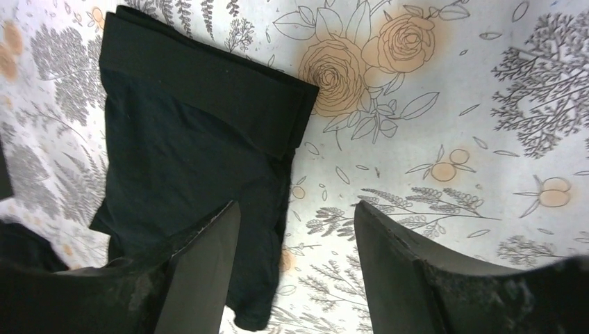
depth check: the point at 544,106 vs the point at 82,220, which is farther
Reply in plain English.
Looks like the point at 82,220.

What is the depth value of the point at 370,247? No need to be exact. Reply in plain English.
Its depth is about 11 centimetres.

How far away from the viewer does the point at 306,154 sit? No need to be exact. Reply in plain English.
19 centimetres, roughly.

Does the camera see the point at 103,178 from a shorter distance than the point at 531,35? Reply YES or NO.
NO

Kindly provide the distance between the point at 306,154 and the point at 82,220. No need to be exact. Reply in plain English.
Just about 33 centimetres.

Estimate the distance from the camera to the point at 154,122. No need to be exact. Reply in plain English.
I'd estimate 22 centimetres.

